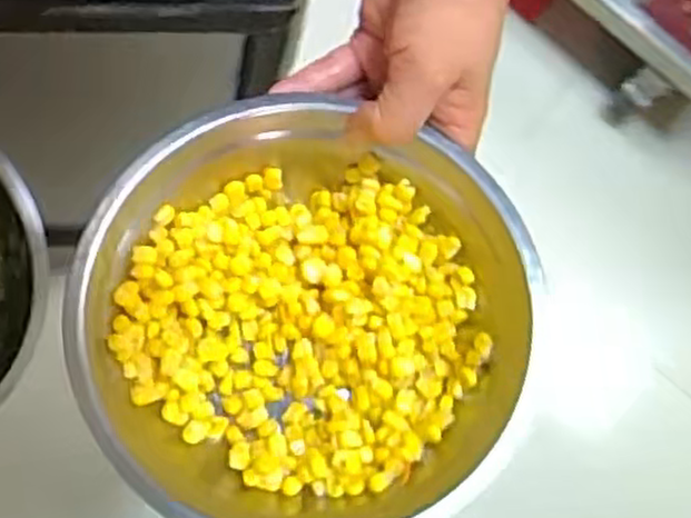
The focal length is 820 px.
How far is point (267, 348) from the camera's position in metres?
0.365

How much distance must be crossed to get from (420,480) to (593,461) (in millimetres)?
1250

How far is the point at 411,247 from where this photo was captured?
371 millimetres

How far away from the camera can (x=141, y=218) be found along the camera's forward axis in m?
0.350

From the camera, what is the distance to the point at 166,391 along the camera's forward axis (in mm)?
345

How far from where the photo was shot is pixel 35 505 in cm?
108.1

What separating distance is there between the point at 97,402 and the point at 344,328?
4.32 inches

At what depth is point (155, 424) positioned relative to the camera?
340 mm

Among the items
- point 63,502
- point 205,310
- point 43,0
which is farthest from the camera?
point 63,502

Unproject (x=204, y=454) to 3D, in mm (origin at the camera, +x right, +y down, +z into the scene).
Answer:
(-60, 82, 346)

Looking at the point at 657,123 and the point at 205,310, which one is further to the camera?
the point at 657,123

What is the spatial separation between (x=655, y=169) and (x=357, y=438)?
123.9cm

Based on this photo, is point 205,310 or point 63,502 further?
point 63,502

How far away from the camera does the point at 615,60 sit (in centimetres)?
125.4

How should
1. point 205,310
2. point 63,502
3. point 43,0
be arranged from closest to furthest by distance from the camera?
point 205,310, point 43,0, point 63,502

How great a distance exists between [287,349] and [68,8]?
26.8 cm

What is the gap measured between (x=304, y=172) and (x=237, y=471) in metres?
0.144

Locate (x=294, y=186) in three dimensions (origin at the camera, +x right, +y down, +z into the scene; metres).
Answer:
(-0.025, -0.035, 0.396)

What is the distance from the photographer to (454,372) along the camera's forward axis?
1.165 feet

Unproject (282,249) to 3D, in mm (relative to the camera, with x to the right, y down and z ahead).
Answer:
(-29, -4, 375)

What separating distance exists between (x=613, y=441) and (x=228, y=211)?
1.262 metres

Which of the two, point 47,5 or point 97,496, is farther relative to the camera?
point 97,496

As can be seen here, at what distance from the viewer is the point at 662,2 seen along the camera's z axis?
1.162 m
